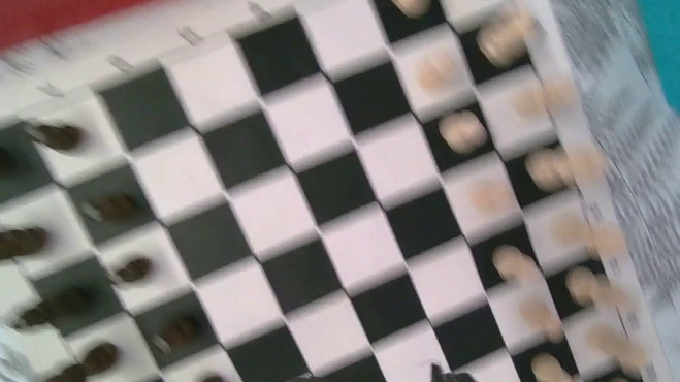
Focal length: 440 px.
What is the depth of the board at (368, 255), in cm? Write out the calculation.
Actual size: about 33.7 cm
Endpoints: (33, 364), (604, 179)
Size in pixels = sqrt((604 - 33)^2 + (364 - 179)^2) = 600 px
Distance = focal length * actual size / size in pixels = 440 * 33.7 / 600 = 24.7 cm
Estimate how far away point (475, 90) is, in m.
0.247
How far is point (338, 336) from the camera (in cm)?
25.3
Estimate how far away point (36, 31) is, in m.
0.208
